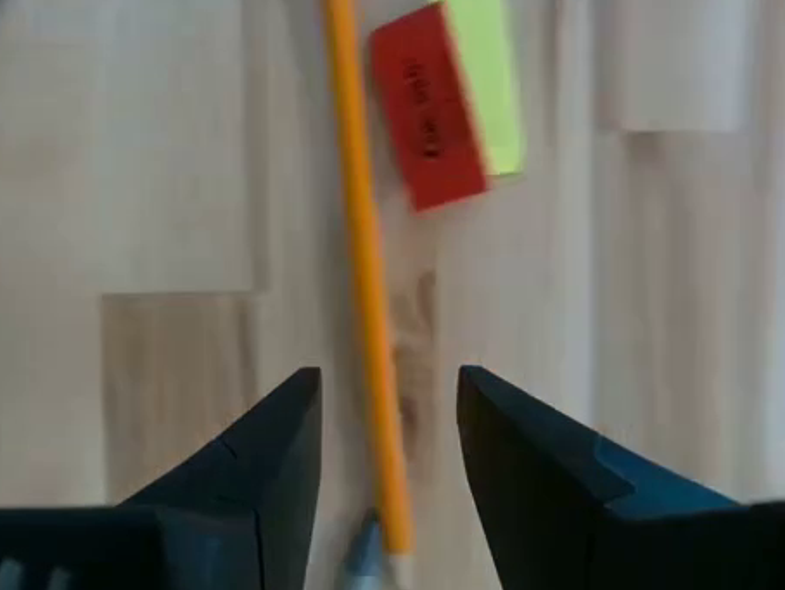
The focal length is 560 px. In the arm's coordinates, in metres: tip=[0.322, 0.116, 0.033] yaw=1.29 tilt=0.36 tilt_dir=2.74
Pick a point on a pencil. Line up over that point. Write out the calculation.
Pencil: pixel (365, 310)
Where the gripper would land: (379, 366)
Offset right in the image ~ -0.003 m
Offset up in the image ~ 0.015 m
Image right, in the arm's axes = (cos(yaw), sin(yaw)) = (cos(1.29), sin(1.29)) = (0.277, 0.961)
Image up, in the arm's axes = (-sin(yaw), cos(yaw)) = (-0.961, 0.277)
Move = offset right * image right + offset up * image up = -0.003 * (0.277, 0.961) + 0.015 * (-0.961, 0.277) = (-0.015, 0.001) m
Target = tip + move = (0.322, 0.116) + (-0.015, 0.001) = (0.307, 0.117) m
Distance to move = sqrt((-0.015)**2 + 0.001**2) = 0.015 m
Already lined up (within 0.02 m)? 0.015 < 0.02, so yes
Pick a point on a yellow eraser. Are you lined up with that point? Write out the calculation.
Yellow eraser: pixel (490, 68)
Where the gripper would land: (379, 366)
Offset right in the image ~ 0.029 m
Offset up in the image ~ 0.078 m
Image right, in the arm's axes = (cos(yaw), sin(yaw)) = (cos(1.29), sin(1.29)) = (0.277, 0.961)
Image up, in the arm's axes = (-sin(yaw), cos(yaw)) = (-0.961, 0.277)
Move = offset right * image right + offset up * image up = 0.029 * (0.277, 0.961) + 0.078 * (-0.961, 0.277) = (-0.067, 0.049) m
Target = tip + move = (0.322, 0.116) + (-0.067, 0.049) = (0.255, 0.165) m
Distance to move = sqrt((-0.067)**2 + 0.049**2) = 0.083 m
Lined up (within 0.02 m)? 0.083 >= 0.02, so no
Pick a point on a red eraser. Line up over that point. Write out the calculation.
Red eraser: pixel (429, 104)
Where the gripper would land: (379, 366)
Offset right in the image ~ 0.012 m
Offset up in the image ~ 0.066 m
Image right, in the arm's axes = (cos(yaw), sin(yaw)) = (cos(1.29), sin(1.29)) = (0.277, 0.961)
Image up, in the arm's axes = (-sin(yaw), cos(yaw)) = (-0.961, 0.277)
Move = offset right * image right + offset up * image up = 0.012 * (0.277, 0.961) + 0.066 * (-0.961, 0.277) = (-0.060, 0.030) m
Target = tip + move = (0.322, 0.116) + (-0.060, 0.030) = (0.262, 0.146) m
Distance to move = sqrt((-0.060)**2 + 0.030**2) = 0.067 m
Already lined up (within 0.02 m)? 0.067 >= 0.02, so no
